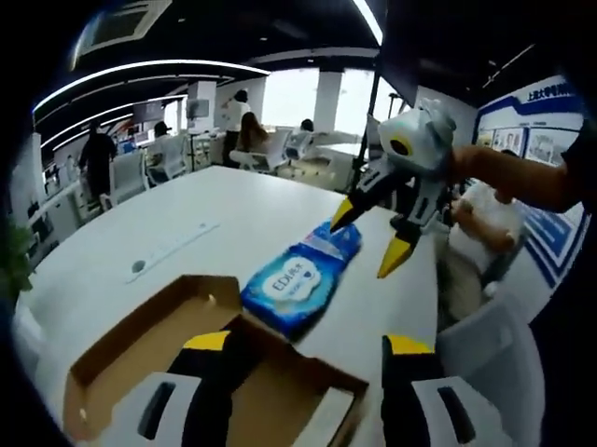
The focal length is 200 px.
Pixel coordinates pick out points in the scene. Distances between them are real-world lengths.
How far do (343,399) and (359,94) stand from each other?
4.685 meters

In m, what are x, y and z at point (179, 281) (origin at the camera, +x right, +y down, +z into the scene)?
(-0.212, 0.062, 0.270)

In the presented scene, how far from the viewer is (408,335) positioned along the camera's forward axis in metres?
0.283

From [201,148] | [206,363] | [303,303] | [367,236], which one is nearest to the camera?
[206,363]

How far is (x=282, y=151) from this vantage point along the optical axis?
2357 millimetres

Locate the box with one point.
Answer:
(140, 346)

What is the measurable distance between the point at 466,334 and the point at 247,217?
1.951ft

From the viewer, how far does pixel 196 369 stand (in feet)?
0.202

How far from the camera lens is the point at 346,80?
3.161m

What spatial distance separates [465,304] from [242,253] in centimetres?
86.5

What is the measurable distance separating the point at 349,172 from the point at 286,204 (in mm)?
1746

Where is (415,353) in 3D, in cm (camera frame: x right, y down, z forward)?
(5.2, 5.4, 7.6)

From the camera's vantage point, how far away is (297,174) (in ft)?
10.877

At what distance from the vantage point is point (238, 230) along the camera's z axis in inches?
19.29

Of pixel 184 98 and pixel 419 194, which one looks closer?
pixel 419 194

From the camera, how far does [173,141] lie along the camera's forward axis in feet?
5.936

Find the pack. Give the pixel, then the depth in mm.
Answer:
[300, 279], 326 mm

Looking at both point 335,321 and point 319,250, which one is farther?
point 319,250

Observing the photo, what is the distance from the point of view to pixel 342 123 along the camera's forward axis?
12.211 feet
